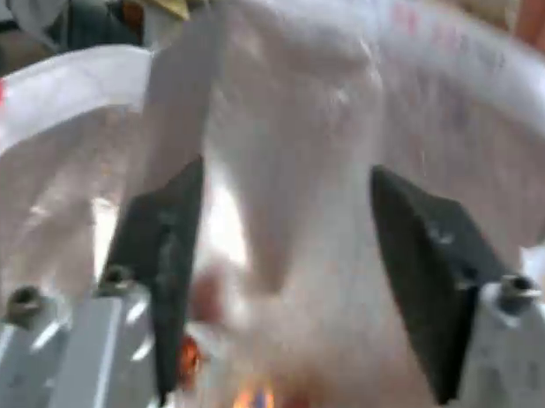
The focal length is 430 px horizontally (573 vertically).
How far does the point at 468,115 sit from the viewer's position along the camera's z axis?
0.319 m

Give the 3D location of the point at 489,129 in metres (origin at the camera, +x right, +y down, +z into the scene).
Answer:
(0.152, -0.040, 0.310)

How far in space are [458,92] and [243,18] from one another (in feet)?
0.561

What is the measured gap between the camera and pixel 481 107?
313mm

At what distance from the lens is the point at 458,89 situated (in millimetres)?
323

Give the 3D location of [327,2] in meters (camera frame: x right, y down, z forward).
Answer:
(0.045, -0.126, 0.358)

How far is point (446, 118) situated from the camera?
32.9cm

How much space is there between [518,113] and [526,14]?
57.38 inches

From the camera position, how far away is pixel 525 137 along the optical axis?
29.4 cm

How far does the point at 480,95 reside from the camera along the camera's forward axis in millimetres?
314

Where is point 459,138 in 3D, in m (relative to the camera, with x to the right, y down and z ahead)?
(0.138, -0.036, 0.324)

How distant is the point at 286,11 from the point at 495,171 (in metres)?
0.183

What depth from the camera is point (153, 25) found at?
1282 millimetres

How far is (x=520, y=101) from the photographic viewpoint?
0.298 metres

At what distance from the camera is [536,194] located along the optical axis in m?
0.282

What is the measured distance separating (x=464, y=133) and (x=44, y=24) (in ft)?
5.893
